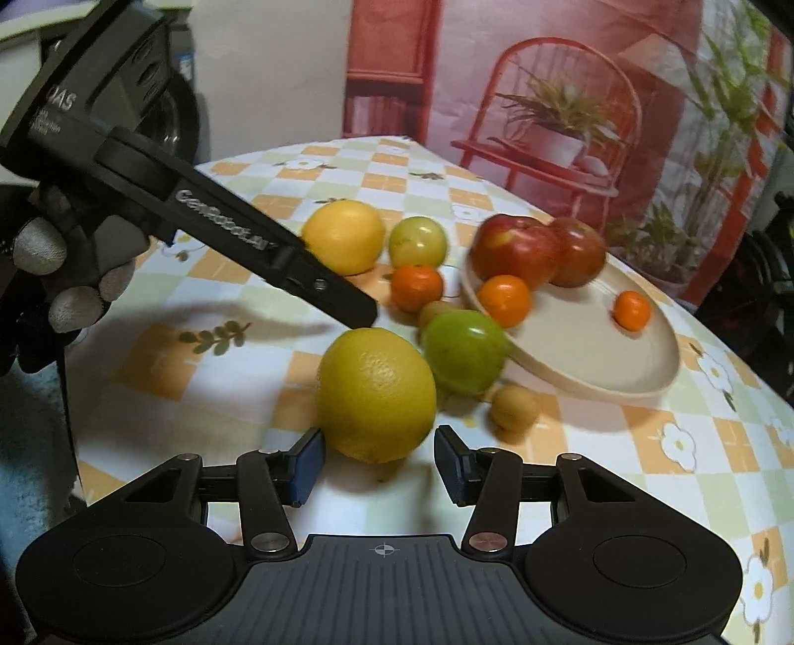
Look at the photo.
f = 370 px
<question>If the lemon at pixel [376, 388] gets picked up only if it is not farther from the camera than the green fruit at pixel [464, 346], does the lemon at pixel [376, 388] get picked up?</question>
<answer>Yes</answer>
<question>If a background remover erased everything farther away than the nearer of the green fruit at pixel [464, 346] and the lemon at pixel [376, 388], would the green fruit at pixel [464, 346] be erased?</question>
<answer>Yes</answer>
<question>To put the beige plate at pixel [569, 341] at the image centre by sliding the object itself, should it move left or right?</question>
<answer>Left</answer>
